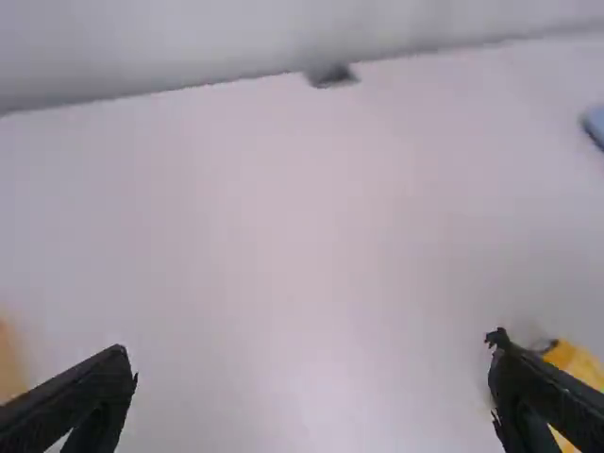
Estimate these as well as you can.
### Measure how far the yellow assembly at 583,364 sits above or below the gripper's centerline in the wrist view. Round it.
Down 15 centimeters

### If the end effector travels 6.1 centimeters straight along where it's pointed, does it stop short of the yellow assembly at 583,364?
Yes

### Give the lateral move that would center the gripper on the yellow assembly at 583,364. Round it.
Right 21 centimeters

